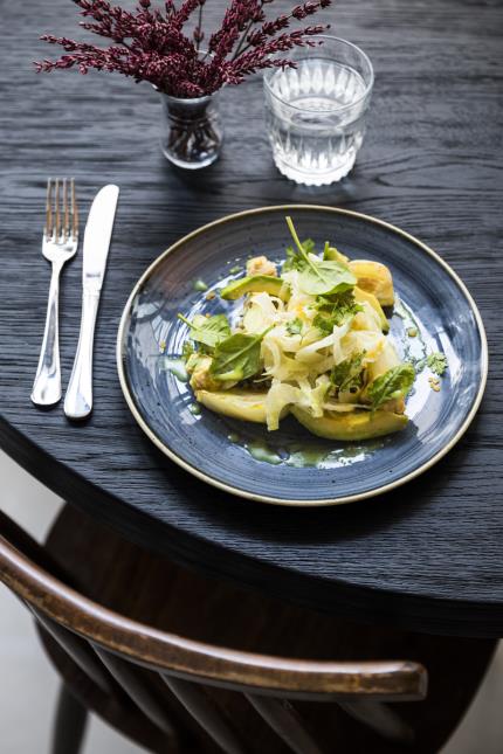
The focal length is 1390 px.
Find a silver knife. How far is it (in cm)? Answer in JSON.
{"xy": [90, 299], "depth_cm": 103.5}
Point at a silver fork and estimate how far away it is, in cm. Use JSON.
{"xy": [57, 257], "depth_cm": 106.5}
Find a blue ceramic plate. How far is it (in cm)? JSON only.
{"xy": [293, 444], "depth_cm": 95.3}
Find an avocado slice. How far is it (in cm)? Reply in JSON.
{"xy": [351, 423], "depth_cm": 94.1}
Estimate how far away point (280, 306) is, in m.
0.991
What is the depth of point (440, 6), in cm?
124.4
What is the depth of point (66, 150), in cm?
114.1
